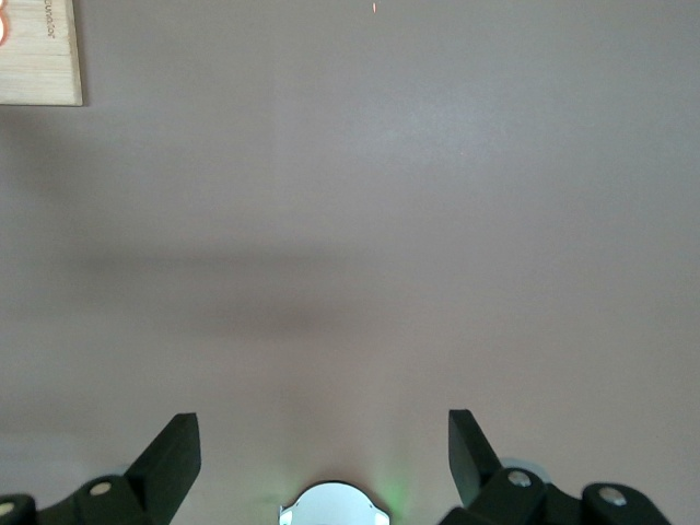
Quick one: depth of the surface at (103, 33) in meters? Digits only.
0.585
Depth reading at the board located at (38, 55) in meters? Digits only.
0.575
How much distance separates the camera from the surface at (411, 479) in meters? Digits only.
0.718
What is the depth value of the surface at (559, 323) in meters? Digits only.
0.657
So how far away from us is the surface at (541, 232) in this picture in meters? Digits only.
0.629
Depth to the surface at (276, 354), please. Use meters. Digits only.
0.677
